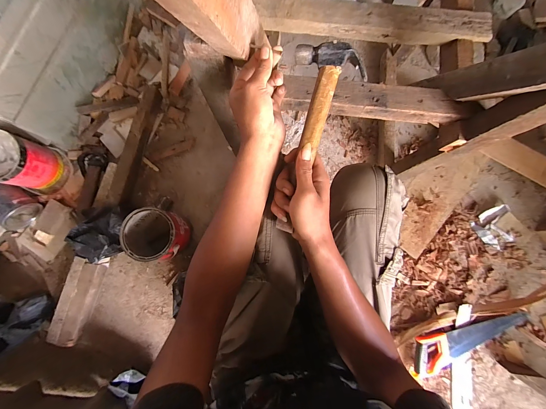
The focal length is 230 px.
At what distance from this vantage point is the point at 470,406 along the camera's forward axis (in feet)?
2.44

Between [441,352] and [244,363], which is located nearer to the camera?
[244,363]

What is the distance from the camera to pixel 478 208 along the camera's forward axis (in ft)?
2.72

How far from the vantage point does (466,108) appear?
0.48 m

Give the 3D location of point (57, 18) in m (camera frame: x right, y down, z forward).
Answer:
(-0.673, -0.583, 0.733)

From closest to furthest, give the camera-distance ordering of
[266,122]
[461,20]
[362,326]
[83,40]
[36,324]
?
[266,122], [362,326], [461,20], [36,324], [83,40]

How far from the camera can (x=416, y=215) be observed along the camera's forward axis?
796mm

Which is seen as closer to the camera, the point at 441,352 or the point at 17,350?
the point at 441,352

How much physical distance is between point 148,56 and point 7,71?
39.7cm

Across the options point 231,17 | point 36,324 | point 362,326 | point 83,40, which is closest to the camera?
point 231,17

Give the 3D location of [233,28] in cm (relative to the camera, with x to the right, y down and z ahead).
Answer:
(-4.1, -17.9, 23.9)

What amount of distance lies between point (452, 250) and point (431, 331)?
0.28 metres

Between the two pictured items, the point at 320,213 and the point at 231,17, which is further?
the point at 320,213

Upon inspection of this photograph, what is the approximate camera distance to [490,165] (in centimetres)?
85.5

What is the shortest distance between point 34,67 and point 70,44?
0.13 meters

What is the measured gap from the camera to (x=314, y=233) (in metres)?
0.31

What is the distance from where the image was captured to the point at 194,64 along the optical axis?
348mm

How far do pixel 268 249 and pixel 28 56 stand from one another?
951mm

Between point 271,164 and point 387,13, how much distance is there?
49.2cm

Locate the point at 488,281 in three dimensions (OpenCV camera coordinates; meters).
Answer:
(0.745, 0.265, 0.811)

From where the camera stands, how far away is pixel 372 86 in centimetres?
49.1

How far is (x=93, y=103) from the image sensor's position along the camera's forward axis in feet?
2.71

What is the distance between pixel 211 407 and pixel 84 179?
0.81 m
